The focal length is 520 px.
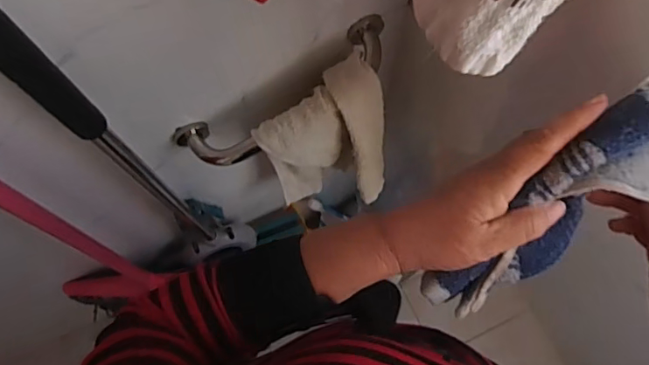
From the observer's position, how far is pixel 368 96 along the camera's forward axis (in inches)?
25.96

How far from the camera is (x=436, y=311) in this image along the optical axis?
4.380ft

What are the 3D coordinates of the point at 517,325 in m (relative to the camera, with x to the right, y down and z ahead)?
(0.502, 0.373, 1.364)

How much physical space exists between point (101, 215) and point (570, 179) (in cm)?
68.9

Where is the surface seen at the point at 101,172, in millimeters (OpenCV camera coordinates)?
(-316, -14, 741)

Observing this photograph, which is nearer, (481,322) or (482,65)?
(482,65)

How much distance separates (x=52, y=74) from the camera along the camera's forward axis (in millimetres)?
455

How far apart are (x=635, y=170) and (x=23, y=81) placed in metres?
0.468

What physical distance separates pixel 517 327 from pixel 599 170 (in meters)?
1.150

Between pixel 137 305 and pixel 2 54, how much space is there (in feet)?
0.719

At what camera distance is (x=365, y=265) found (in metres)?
0.370

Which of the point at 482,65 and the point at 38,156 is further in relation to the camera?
the point at 38,156

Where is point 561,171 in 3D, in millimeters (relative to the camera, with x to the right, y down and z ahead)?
(153, -7, 336)

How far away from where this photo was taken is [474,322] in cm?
137.1

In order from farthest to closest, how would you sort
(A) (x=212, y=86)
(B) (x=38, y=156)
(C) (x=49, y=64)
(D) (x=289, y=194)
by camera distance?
(D) (x=289, y=194) > (A) (x=212, y=86) > (B) (x=38, y=156) > (C) (x=49, y=64)

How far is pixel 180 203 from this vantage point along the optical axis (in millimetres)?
808

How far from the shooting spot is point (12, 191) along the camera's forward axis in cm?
56.9

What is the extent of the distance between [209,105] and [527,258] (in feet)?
1.772

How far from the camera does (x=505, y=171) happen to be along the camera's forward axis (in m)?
0.341

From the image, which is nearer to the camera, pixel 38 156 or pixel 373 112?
pixel 38 156

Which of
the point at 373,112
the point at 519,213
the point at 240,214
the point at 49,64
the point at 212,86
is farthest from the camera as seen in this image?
the point at 240,214

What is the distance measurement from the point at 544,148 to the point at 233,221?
84.0 centimetres

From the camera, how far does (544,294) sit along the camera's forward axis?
1.359m
